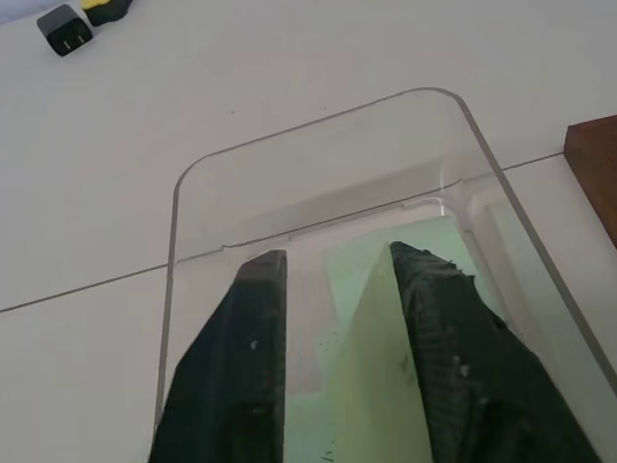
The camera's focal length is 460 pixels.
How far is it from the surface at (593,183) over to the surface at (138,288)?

0.208 m

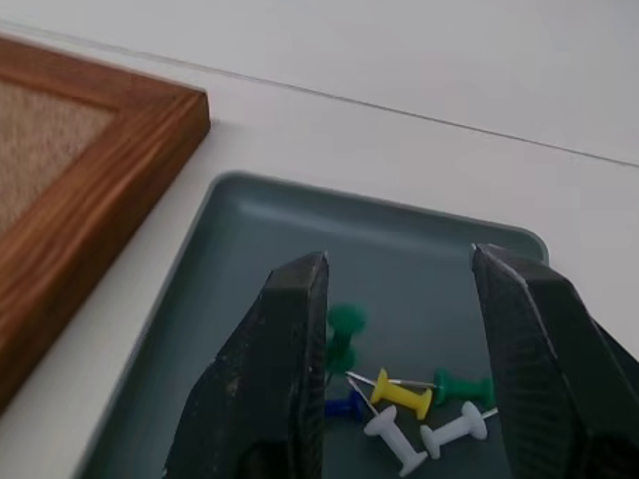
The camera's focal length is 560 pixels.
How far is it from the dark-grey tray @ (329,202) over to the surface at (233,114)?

0.057 m

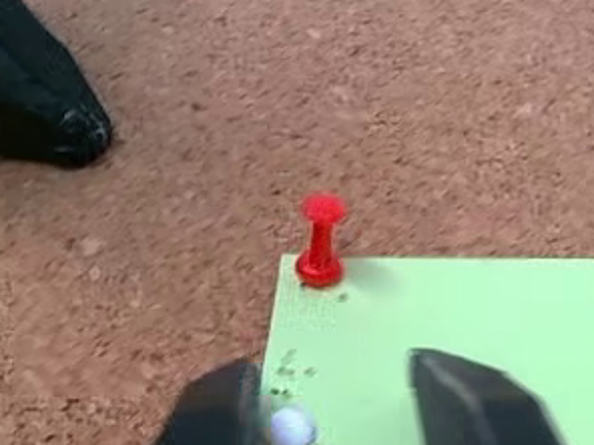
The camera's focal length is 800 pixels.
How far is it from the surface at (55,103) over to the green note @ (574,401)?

0.104 m

